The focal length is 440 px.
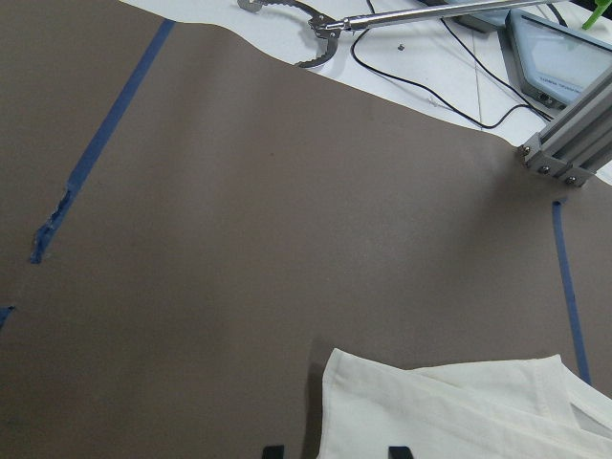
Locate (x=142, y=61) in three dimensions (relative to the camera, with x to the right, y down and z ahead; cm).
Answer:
(-13.5, -14.0, 36.4)

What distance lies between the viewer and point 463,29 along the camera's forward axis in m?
0.772

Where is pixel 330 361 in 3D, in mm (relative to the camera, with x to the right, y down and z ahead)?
(15, 81, 278)

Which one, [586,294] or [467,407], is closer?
[467,407]

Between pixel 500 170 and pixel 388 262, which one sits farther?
pixel 500 170

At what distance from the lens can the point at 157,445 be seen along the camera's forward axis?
0.232 m

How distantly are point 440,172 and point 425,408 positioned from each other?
0.694 feet

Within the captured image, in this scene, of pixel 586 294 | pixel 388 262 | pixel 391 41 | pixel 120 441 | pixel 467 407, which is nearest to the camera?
pixel 120 441

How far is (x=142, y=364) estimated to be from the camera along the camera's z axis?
25.0 centimetres

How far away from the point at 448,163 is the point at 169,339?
293 millimetres

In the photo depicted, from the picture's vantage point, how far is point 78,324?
0.250 m

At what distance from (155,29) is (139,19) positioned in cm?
1.7

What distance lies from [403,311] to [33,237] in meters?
0.245

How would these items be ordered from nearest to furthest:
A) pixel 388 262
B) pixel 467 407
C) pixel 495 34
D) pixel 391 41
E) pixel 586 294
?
pixel 467 407, pixel 388 262, pixel 586 294, pixel 391 41, pixel 495 34

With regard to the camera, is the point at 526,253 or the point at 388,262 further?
the point at 526,253

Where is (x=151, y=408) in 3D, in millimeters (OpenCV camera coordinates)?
(-84, 96, 240)

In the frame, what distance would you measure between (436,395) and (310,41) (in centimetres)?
50.0

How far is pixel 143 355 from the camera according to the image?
9.95 inches

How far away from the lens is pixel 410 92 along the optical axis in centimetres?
63.1

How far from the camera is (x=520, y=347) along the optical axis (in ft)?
1.098

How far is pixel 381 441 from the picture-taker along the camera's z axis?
267 millimetres

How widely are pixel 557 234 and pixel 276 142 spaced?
27.2 cm

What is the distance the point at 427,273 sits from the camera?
344mm
